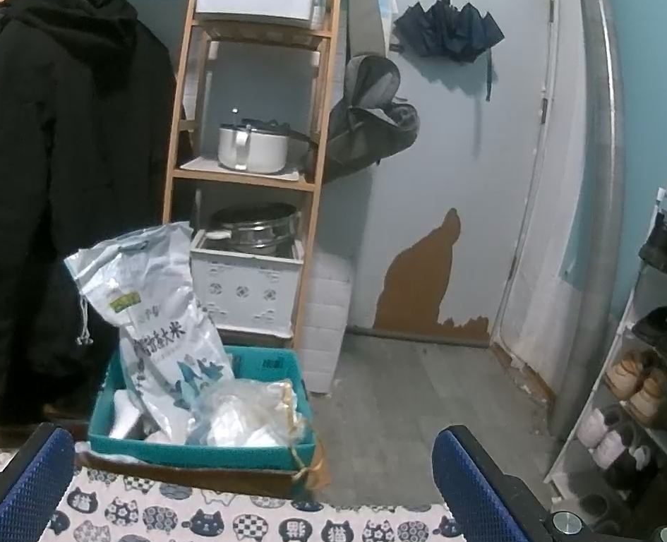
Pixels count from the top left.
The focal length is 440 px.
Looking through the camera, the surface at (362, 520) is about 18.5 inches away.
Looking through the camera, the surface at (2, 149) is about 20.6 inches away.
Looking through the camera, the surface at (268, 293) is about 33.4 inches away.
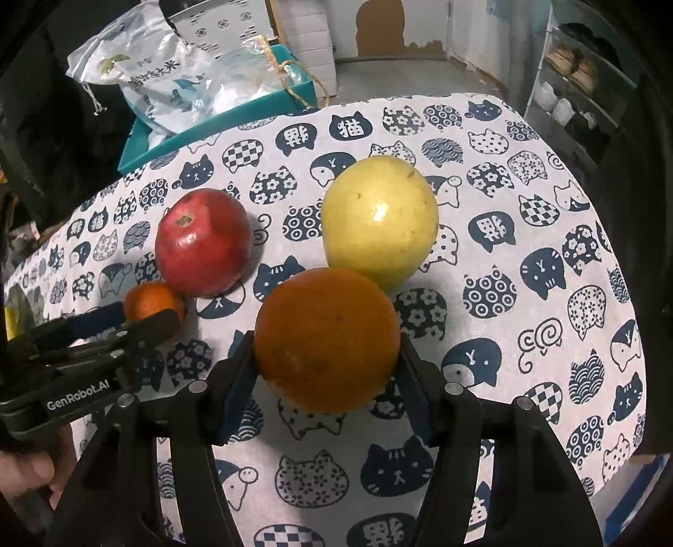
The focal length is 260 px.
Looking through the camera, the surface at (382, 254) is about 5.0 inches away.
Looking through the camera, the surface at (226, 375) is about 3.2 inches away.
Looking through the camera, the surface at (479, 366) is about 5.1 inches away.
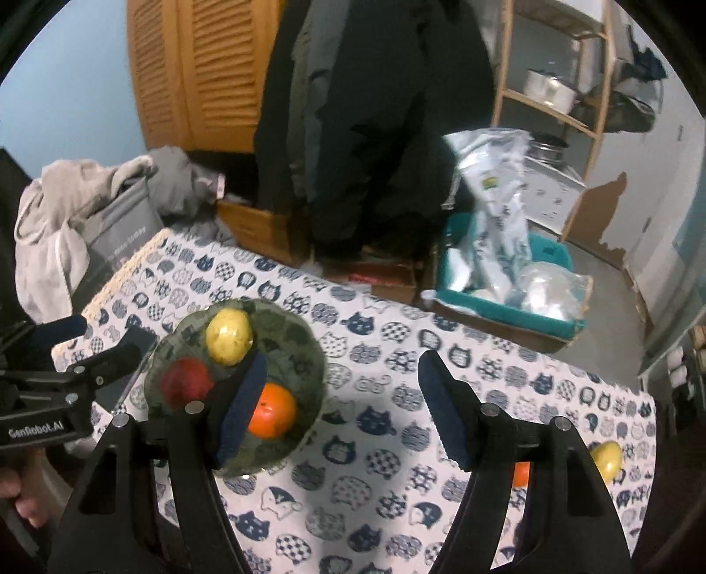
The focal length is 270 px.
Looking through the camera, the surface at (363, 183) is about 20.8 inches away.
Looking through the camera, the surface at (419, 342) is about 13.7 inches away.
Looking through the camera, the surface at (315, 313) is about 15.9 inches away.
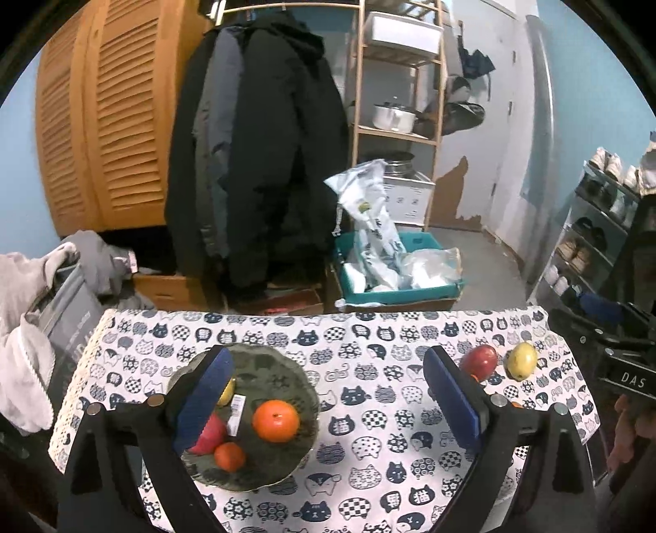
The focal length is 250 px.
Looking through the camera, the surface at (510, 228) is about 59.9 inches away.
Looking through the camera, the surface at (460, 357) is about 17.4 inches away.
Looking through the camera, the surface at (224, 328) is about 17.9 inches away.
